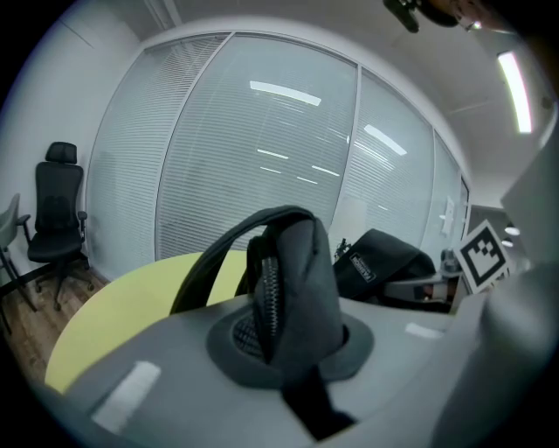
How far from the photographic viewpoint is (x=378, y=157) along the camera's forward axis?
2.476 feet

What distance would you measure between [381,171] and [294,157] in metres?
0.645

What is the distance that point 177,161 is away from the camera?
607 mm

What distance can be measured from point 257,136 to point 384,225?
3.471 feet

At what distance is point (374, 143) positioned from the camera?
2.412 feet

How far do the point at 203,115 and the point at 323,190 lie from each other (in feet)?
2.782

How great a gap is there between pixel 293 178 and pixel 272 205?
0.193m

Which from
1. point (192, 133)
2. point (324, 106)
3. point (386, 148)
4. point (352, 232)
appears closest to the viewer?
point (352, 232)

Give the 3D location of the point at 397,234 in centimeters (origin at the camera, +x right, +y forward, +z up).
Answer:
(97.1, 87.7, -9.4)

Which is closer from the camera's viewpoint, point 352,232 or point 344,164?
point 352,232

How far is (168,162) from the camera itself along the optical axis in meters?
0.597

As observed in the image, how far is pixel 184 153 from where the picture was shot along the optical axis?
1.992ft

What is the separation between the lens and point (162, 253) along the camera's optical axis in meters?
0.666

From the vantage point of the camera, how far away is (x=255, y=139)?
654mm

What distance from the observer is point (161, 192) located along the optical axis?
0.616 meters

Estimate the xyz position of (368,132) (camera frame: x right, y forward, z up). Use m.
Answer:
(0.617, 0.718, 0.642)

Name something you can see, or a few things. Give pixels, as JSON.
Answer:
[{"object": "glass", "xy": [219, 158]}]
